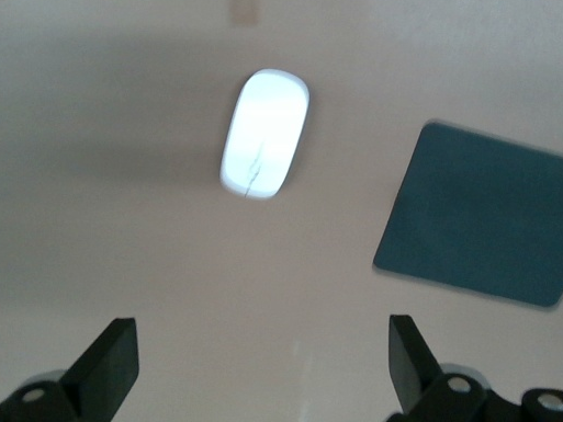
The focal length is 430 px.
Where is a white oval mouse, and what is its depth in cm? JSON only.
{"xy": [272, 103], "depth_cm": 36.8}
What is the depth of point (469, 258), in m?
0.42
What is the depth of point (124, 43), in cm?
36.0
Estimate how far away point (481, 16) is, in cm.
35.4
